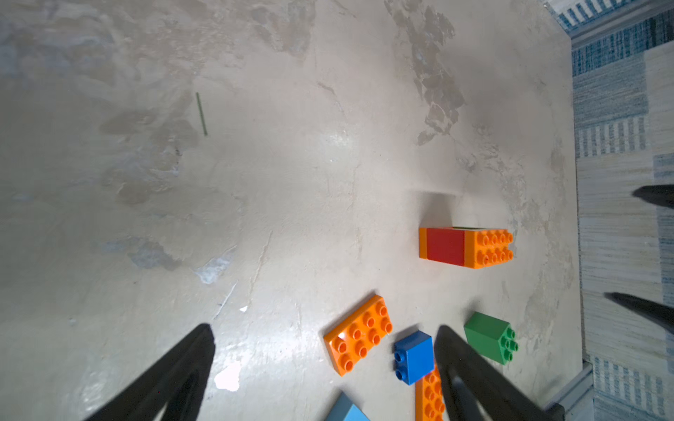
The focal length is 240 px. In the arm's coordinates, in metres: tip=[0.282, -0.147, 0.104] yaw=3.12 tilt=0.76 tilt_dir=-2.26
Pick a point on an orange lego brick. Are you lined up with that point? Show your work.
Orange lego brick: at (349, 341)
Where the gripper would land if lowered vertically: (264, 291)
Error right in the image ≈ 0.069 m
Error up in the image ≈ -0.044 m
Image right, in the arm's axes = (cos(yaw), sin(yaw)) = (cos(3.12), sin(3.12)) = (-1.000, 0.022)
Image up, in the arm's axes = (-sin(yaw), cos(yaw)) = (-0.022, -1.000)
Move = error right × image right + error up × image up = 0.069 × (-1.000, 0.022) + (-0.044) × (-0.022, -1.000) = (-0.068, 0.046) m
New position = tip + move = (0.282, -0.147) + (-0.068, 0.046) = (0.214, -0.101) m
Length of the move = √((-0.068)² + 0.046²) = 0.082 m
Lined up (within 0.02 m)? 0.082 ≥ 0.02, so no
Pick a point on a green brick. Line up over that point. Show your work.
Green brick: at (490, 334)
Where the gripper would land if lowered vertically: (264, 291)
Error right in the image ≈ 0.254 m
Error up in the image ≈ -0.070 m
Image right, in the arm's axes = (cos(yaw), sin(yaw)) = (cos(3.12), sin(3.12)) = (-1.000, 0.022)
Image up, in the arm's axes = (-sin(yaw), cos(yaw)) = (-0.022, -1.000)
Move = error right × image right + error up × image up = 0.254 × (-1.000, 0.022) + (-0.070) × (-0.022, -1.000) = (-0.252, 0.076) m
New position = tip + move = (0.282, -0.147) + (-0.252, 0.076) = (0.030, -0.071) m
Length of the move = √((-0.252)² + 0.076²) = 0.263 m
Lined up before moving (within 0.02 m)? 0.263 ≥ 0.02, so no
